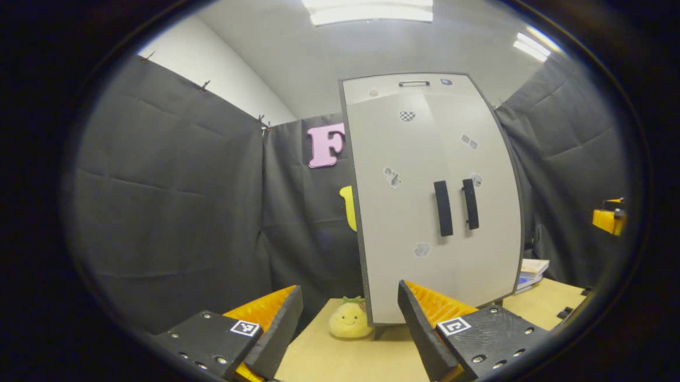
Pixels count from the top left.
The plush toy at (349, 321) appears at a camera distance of 24 in.
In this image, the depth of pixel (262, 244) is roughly 42 in.
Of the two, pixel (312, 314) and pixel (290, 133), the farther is pixel (290, 133).
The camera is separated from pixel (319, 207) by 45 in.
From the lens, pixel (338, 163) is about 47 in away.
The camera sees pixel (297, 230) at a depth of 44 in.
